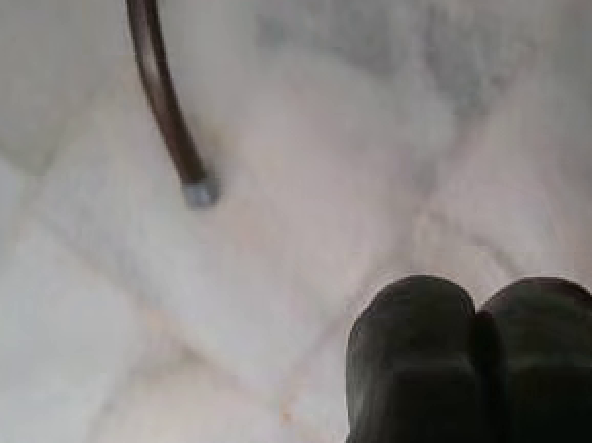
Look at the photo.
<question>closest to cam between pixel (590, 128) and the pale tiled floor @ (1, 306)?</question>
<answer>Pixel (590, 128).</answer>
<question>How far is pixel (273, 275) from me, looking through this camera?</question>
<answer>Roughly 0.679 m.</answer>
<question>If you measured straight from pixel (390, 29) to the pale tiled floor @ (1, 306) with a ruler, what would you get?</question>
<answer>Roughly 0.394 m.</answer>
